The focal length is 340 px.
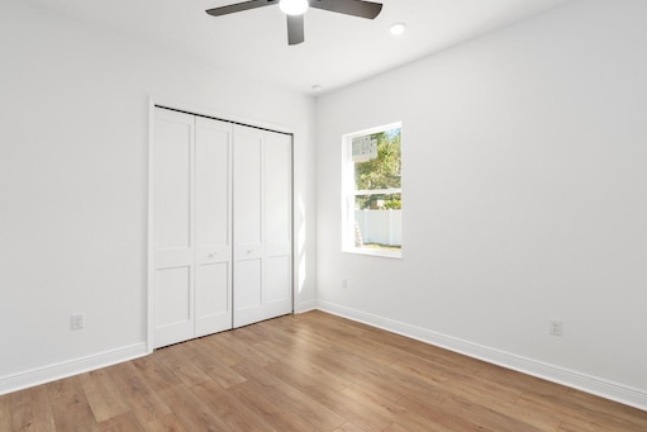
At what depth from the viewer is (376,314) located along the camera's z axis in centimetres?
385

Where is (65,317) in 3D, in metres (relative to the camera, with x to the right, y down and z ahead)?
(-2.02, 0.79, 2.60)

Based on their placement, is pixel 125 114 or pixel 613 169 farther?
pixel 125 114

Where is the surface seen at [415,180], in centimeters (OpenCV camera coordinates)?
(92, -36, 349)

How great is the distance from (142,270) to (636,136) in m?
3.88

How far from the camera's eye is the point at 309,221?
176 inches

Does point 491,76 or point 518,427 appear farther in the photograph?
point 491,76

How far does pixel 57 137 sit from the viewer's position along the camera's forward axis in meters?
2.55

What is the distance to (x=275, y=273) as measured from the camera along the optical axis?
163 inches

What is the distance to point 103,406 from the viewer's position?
2.23 m

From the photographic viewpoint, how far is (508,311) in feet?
9.57

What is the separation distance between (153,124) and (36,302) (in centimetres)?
169

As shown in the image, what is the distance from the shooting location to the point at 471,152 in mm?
3106

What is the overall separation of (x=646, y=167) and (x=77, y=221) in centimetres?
409

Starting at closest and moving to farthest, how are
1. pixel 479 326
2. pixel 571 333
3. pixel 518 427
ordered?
pixel 518 427, pixel 571 333, pixel 479 326

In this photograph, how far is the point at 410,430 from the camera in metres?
2.06

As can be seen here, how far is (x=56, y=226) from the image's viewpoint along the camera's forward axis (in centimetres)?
255

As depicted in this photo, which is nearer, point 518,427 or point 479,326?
point 518,427

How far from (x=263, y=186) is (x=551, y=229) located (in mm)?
2799

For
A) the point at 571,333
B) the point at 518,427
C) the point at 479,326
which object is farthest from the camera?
the point at 479,326

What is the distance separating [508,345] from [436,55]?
267cm

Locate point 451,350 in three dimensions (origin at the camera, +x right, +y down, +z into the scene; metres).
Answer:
(1.16, 1.23, 3.23)

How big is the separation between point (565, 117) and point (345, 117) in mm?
2242
